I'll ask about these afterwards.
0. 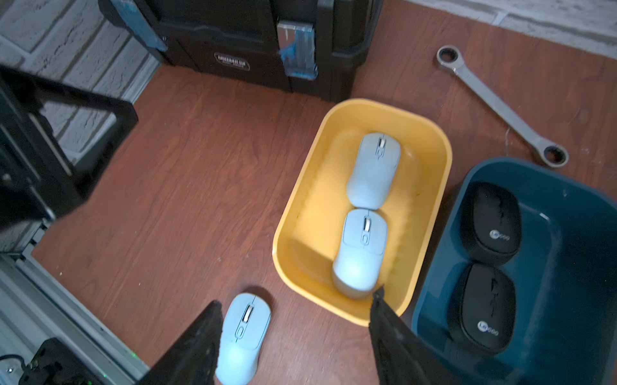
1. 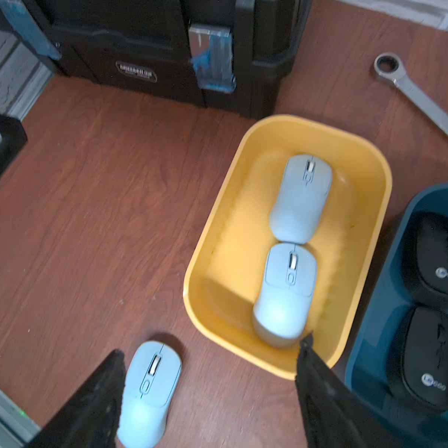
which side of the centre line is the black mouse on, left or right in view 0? right
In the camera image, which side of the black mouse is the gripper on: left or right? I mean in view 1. left
